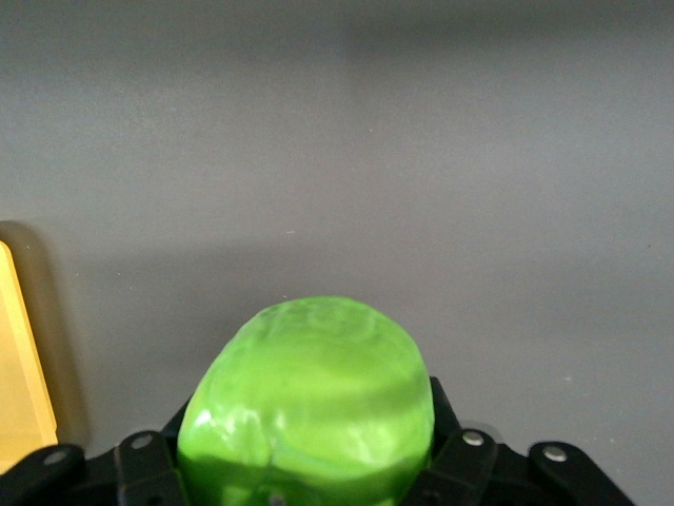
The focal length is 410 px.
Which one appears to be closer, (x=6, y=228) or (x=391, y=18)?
(x=391, y=18)

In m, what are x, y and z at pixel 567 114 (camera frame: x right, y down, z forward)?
(0.193, -0.119, 0.343)

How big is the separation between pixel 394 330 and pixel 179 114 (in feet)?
1.019

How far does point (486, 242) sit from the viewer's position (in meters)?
0.370

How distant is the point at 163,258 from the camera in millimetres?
389

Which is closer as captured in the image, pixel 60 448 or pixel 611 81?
pixel 60 448

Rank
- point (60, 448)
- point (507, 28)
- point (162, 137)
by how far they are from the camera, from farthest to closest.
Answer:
point (162, 137)
point (507, 28)
point (60, 448)

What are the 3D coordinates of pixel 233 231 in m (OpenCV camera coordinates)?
(-0.099, -0.022, 0.379)

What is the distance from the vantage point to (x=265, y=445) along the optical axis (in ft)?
0.345

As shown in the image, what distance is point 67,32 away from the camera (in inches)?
13.71

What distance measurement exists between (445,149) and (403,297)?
140 millimetres

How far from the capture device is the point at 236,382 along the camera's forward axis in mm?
114

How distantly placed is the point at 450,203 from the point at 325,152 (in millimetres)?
120

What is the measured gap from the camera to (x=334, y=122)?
13.93 inches

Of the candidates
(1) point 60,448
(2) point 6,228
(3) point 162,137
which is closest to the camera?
(1) point 60,448

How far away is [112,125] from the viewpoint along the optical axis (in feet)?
1.193

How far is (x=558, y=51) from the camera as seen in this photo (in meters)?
0.333

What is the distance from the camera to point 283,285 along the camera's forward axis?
1.273 ft

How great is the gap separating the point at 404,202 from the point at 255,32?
19.3 cm

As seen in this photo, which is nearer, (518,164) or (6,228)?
(518,164)

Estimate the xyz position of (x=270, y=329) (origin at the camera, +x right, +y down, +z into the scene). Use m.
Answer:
(-0.021, 0.023, 0.126)

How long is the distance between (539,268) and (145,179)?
0.371m

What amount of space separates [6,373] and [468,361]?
1.561 ft
